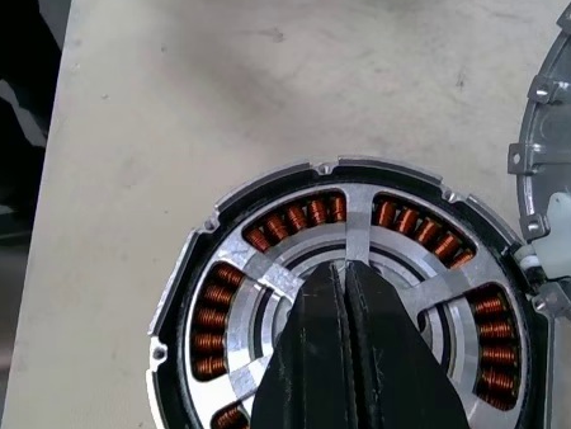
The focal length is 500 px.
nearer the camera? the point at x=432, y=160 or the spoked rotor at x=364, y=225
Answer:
spoked rotor at x=364, y=225
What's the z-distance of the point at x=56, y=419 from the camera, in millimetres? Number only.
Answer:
122
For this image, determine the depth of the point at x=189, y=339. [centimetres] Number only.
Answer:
10.4
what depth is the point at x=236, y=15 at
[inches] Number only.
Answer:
7.5
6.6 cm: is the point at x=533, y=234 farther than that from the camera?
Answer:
yes
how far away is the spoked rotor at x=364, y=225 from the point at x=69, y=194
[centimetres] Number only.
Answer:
9.6
